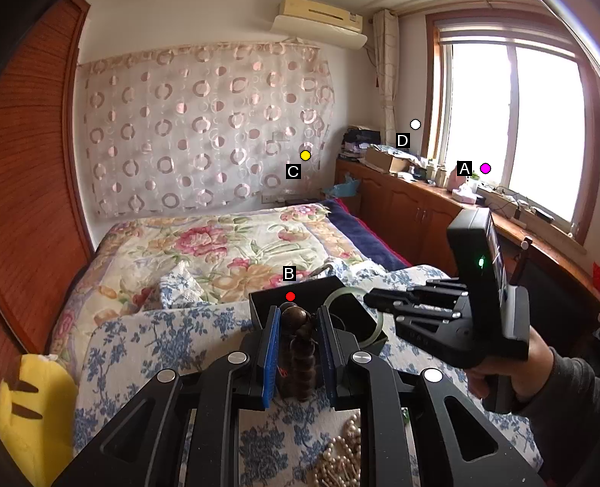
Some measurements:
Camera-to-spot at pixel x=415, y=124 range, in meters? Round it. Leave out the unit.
1.7
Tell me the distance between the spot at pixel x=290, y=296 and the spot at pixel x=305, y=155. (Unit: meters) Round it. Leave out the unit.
2.0
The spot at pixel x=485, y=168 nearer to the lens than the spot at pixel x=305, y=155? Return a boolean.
True
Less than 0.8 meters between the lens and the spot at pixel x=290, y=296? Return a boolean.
True
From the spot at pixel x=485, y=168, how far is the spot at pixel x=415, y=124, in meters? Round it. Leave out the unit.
0.7
